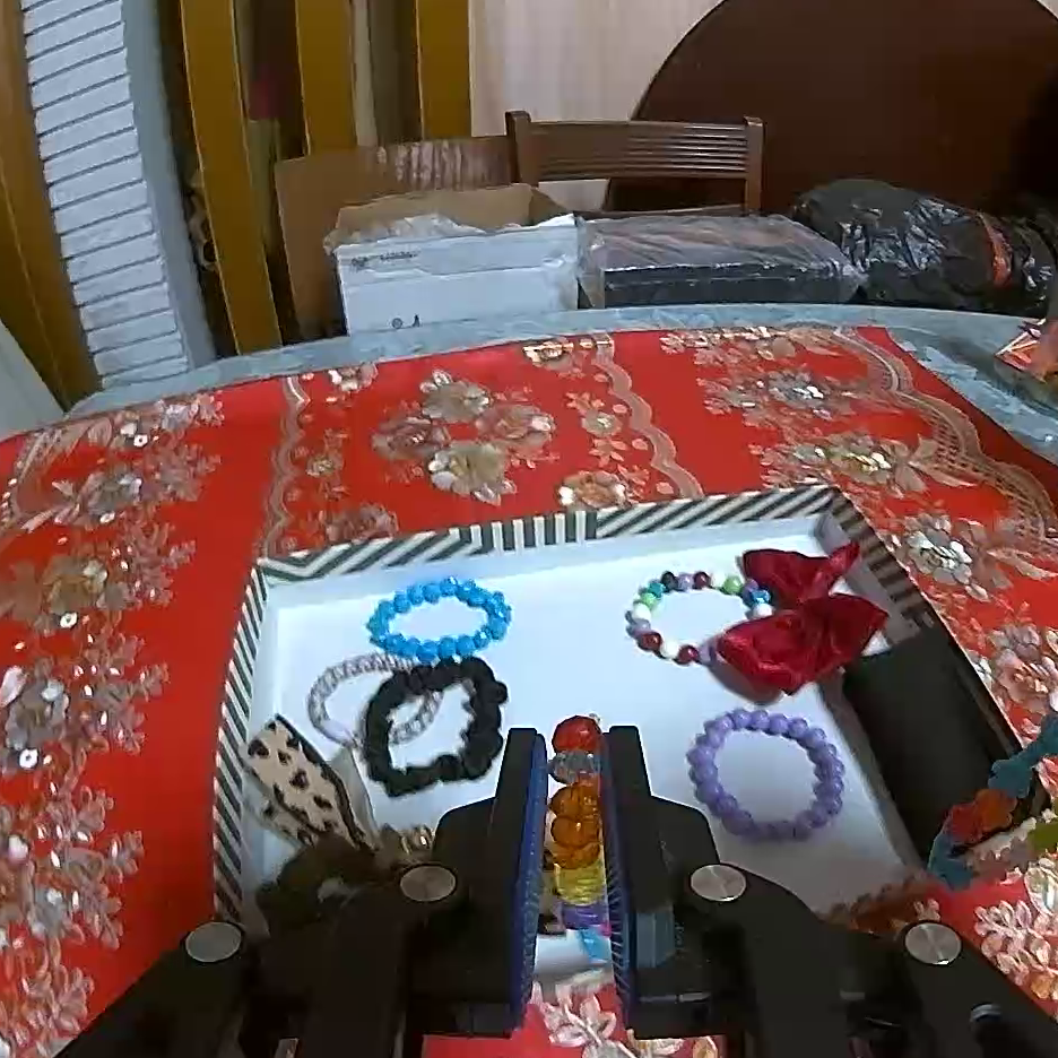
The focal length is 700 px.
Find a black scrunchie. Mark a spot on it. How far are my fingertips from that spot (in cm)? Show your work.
Where the fingertips would meet: at (575, 751), depth ≈ 13.1 cm
Black scrunchie: at (440, 675), depth ≈ 31.2 cm
Forward = object depth - fingertip depth = 31.2 - 13.1 = 18.1 cm
Right of the fingertips ≈ -6.2 cm
Down from the fingertips ≈ 1.4 cm
Total distance = √(forward² + right² + down²) = √(18.1² + (-6.2)² + 1.4²) = 19.2 cm
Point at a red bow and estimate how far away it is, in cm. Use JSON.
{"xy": [816, 633], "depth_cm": 32.3}
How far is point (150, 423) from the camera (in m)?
0.505
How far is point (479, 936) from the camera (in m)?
0.075
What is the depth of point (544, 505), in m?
0.432
